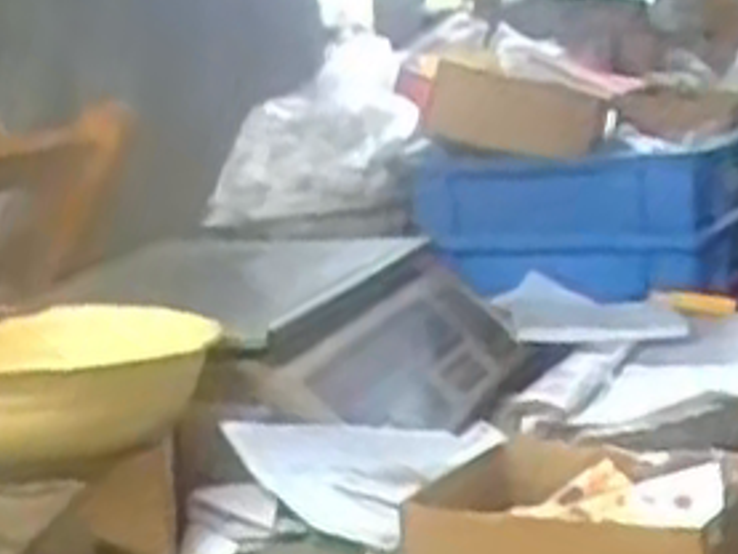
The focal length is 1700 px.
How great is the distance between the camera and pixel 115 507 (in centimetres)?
91.8

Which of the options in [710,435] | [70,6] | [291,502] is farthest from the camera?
[70,6]

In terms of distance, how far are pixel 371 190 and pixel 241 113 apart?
13.0 cm

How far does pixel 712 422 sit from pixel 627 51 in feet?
4.355

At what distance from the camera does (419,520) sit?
0.739 m

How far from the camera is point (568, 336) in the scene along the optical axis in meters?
1.307

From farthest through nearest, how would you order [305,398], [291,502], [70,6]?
1. [70,6]
2. [305,398]
3. [291,502]

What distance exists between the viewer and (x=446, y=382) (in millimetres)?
1154

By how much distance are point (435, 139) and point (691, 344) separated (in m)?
0.321

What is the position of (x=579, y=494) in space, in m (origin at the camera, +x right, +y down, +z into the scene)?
(0.102, 0.106, 0.825)

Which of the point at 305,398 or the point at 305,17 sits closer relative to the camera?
the point at 305,398

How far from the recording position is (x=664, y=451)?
2.652 feet

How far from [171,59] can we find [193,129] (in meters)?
0.068

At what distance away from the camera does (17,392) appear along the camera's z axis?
0.870 m

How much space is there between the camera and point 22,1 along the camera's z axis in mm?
1437

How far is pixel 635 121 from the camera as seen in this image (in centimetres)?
150.7

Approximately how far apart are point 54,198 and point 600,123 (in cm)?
45.8

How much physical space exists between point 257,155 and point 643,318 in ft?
1.261

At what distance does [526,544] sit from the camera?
28.23 inches

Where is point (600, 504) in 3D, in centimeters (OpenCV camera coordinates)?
(11.0, 10.9, 80.8)

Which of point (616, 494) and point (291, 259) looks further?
point (291, 259)

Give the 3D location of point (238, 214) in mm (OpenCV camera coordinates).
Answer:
(-115, -55, 1523)

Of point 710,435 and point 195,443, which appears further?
point 195,443
